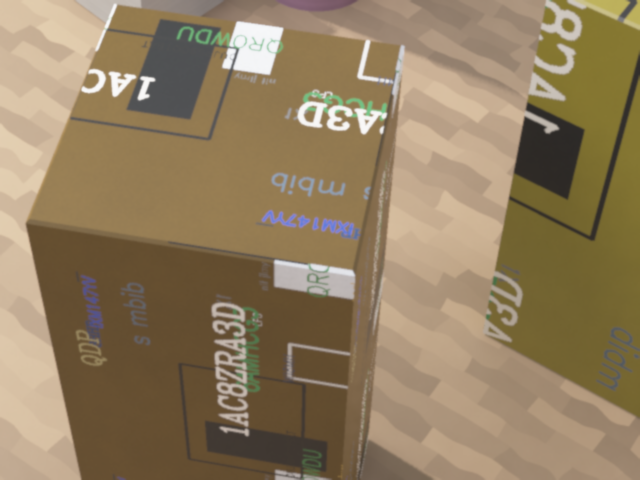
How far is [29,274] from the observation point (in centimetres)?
54.5

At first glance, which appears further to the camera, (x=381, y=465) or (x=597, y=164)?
(x=381, y=465)

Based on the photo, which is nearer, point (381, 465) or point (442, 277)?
point (381, 465)

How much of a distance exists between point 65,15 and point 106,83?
30.3 centimetres

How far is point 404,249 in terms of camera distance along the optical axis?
21.92 inches

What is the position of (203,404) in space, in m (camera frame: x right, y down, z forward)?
(-0.030, 0.042, 0.364)

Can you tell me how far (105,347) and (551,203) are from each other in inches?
6.76

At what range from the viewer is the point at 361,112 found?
1.118 feet

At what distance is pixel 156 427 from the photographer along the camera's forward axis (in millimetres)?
377

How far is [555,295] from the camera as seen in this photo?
492 millimetres

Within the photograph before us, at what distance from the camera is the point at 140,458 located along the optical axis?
1.286ft

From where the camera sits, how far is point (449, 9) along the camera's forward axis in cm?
64.3

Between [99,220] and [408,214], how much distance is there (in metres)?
0.263

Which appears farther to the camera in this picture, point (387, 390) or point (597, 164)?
point (387, 390)

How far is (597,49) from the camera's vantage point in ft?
1.332

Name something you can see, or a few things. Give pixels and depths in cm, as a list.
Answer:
- box [219,249]: 31.4 cm

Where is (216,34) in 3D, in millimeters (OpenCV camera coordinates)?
(-26, -51, 357)

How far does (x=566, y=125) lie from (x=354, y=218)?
0.442ft
